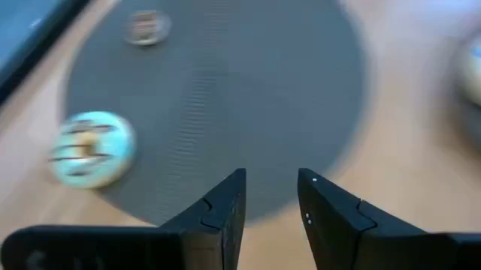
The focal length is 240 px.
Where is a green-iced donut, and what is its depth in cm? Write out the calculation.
Pixel: (92, 147)
Endpoints: (81, 187), (107, 112)
Size in the image = √((107 - 81)² + (187 - 112)²) = 79 px
True size ≈ 8.0 cm
Distance = focal length · true size / size in the image = 240 · 8.0 / 79 = 24.3 cm
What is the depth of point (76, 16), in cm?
34.9
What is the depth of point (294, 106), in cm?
26.5
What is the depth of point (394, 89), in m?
0.261
